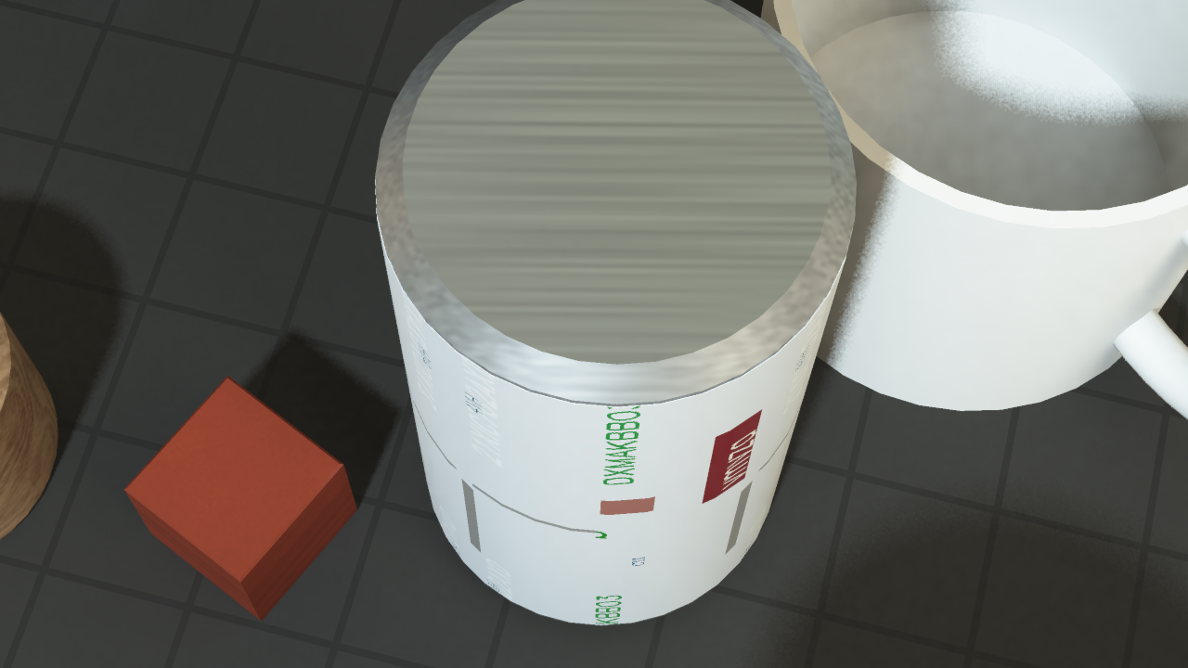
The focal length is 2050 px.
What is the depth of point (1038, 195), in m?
0.41
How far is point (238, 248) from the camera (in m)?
0.41
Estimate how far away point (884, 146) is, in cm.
41.3
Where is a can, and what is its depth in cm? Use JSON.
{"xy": [610, 289], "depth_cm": 27.1}
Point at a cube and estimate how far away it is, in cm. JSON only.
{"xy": [243, 497], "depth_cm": 35.8}
